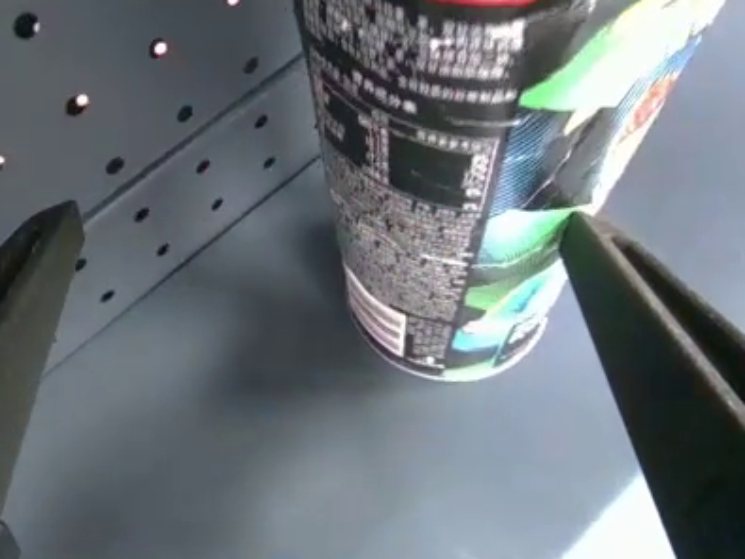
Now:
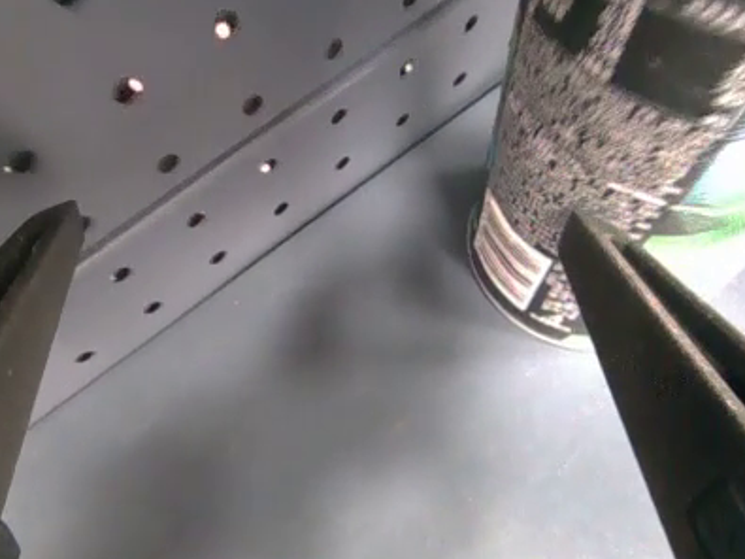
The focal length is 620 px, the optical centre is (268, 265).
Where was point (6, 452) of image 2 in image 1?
on the gripper
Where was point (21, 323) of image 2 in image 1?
on the gripper
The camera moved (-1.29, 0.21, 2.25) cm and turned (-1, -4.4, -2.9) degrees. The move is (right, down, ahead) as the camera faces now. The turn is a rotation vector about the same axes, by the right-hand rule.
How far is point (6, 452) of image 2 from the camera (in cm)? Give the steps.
In image 1: it moves with the camera, so can't triangulate
Depth by eye ~ 9.2 cm
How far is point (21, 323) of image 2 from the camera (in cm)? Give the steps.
In image 1: it moves with the camera, so can't triangulate
Depth by eye ~ 9.5 cm
